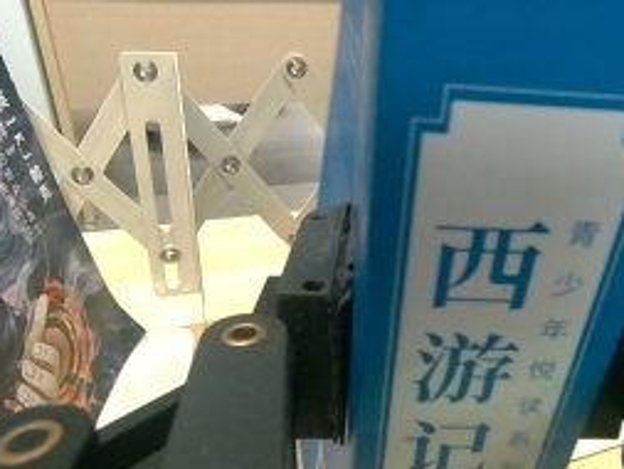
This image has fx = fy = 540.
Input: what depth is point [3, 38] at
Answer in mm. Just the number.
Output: 1264
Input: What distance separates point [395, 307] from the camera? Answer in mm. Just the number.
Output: 64
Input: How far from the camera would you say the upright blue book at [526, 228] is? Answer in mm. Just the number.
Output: 56
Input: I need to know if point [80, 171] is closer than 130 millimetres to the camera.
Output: no
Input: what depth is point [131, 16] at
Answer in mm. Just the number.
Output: 1310
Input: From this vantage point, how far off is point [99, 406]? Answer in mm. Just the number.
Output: 269
